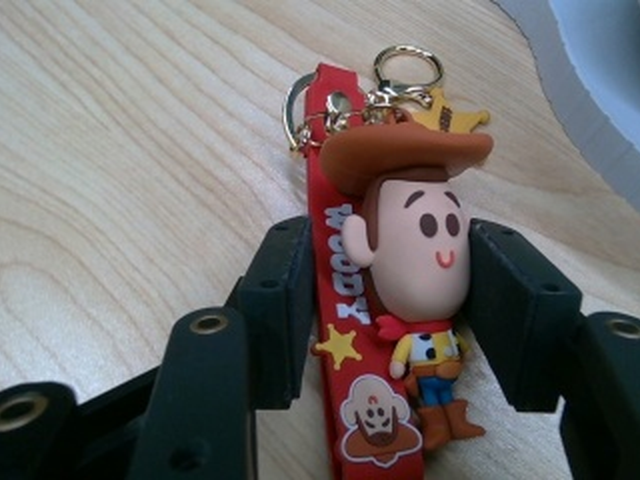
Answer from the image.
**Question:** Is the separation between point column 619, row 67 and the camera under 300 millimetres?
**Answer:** Yes.

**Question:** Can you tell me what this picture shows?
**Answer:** A cowboy figure keychain with a red strap marked "WOODY" lies on a light wood-grain surface between two dark gripper jaws.

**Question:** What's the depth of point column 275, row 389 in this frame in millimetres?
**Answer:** 75

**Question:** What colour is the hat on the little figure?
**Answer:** Brown

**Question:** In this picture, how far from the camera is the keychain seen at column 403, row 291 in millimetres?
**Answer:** 81

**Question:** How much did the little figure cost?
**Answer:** I can't tell its price from the photo.

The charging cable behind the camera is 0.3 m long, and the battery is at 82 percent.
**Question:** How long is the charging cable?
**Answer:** The charging cable is 0.3 m long.

